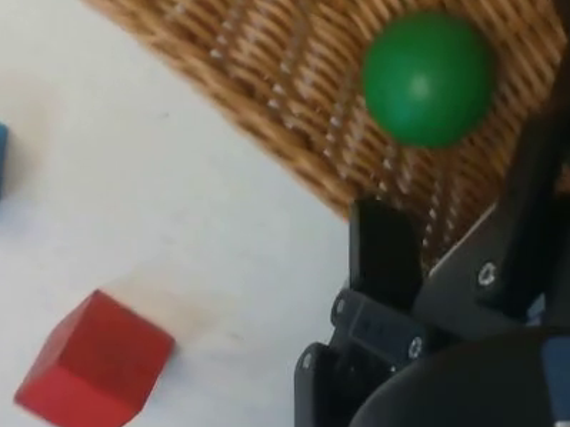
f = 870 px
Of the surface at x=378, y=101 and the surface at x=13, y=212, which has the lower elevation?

surface at x=13, y=212

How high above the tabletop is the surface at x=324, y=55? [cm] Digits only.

3.2

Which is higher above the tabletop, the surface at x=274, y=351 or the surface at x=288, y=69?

surface at x=288, y=69

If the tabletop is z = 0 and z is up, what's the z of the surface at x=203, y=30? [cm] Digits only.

5.8

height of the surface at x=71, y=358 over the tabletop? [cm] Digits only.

4.3

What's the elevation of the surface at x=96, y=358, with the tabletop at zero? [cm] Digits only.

3.6

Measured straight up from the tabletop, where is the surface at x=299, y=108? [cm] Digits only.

5.4

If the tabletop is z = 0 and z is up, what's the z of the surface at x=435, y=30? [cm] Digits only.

4.1

